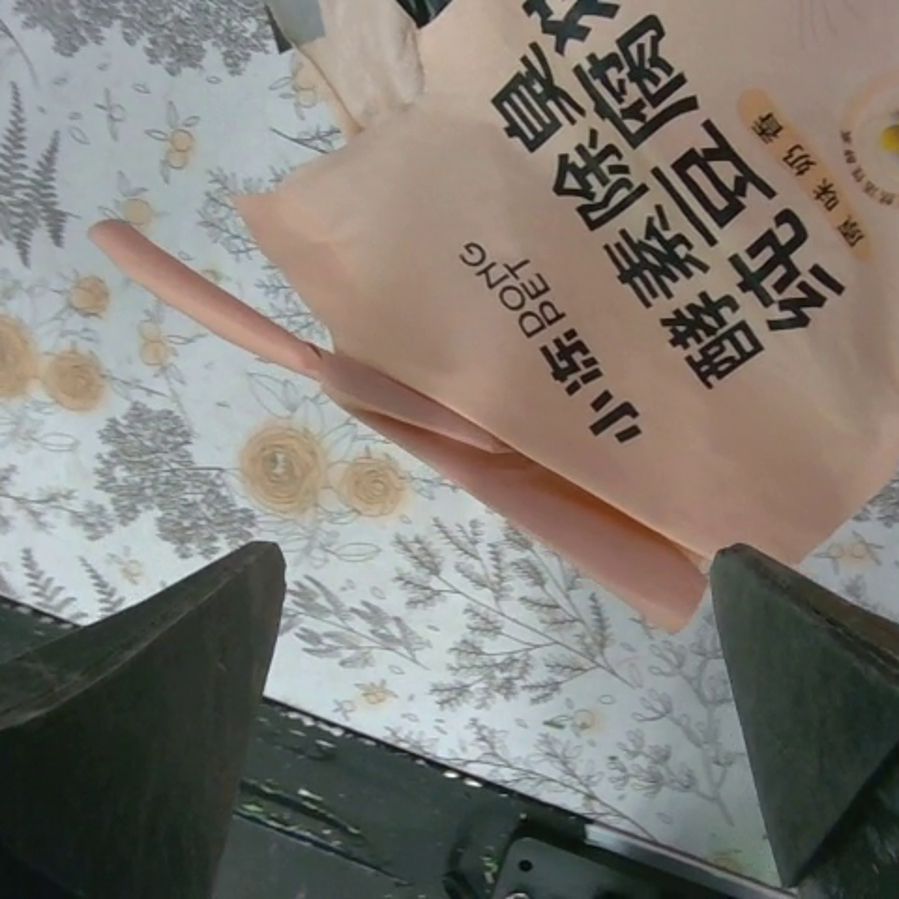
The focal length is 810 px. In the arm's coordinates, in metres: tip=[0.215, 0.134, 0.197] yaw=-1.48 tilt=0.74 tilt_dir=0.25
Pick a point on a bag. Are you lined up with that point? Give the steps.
Bag: pixel (639, 229)
Going straight down, the gripper lands at: (529, 502)
Error right in the image ≈ 0.026 m
Error up in the image ≈ 0.069 m
Image right, in the arm's axes = (cos(yaw), sin(yaw)) = (cos(-1.48), sin(-1.48)) = (0.091, -0.996)
Image up, in the arm's axes = (-sin(yaw), cos(yaw)) = (0.996, 0.091)
Move = error right * image right + error up * image up = 0.026 * (0.091, -0.996) + 0.069 * (0.996, 0.091) = (0.071, -0.020) m
New position = tip + move = (0.215, 0.134) + (0.071, -0.020) = (0.286, 0.114) m
Distance to move = sqrt(0.071^2 + (-0.020)^2) = 0.074 m
Lined up (within 0.02 m)? 0.074 >= 0.02, so no
